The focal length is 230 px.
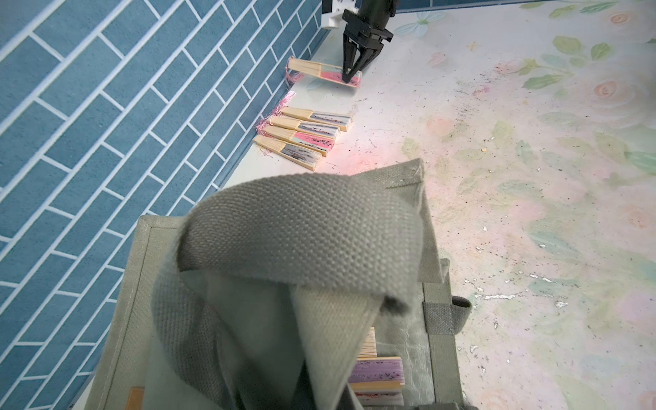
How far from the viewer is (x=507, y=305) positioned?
0.283 m

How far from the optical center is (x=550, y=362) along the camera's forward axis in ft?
0.825

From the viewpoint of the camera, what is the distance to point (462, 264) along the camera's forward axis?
317mm

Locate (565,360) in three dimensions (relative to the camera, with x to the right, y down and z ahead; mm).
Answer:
(266, 142, 248)

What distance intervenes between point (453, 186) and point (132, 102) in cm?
55.0

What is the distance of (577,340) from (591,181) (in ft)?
0.639

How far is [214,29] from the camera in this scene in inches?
17.90

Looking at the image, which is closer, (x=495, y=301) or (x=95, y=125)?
(x=495, y=301)

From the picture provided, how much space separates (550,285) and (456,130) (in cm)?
25.4

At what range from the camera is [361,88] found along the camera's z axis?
0.526m

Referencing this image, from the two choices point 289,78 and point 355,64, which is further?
point 289,78

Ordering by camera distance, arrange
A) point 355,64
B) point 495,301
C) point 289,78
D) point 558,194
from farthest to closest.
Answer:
point 289,78, point 355,64, point 558,194, point 495,301

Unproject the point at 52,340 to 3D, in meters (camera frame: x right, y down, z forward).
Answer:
(-0.481, 0.199, 0.410)

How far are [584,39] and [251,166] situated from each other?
650mm

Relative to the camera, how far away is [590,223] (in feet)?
0.943

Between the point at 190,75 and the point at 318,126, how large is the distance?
0.873 feet

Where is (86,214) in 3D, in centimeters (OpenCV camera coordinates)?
(-40.1, -1.0, 39.4)

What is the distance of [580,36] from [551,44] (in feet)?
0.127

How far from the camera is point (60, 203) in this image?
14.42 inches

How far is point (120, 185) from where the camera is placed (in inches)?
16.44

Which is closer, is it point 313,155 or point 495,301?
point 495,301

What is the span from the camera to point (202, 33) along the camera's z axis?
1.448 feet

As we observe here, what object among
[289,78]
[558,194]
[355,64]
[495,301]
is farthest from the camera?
[289,78]
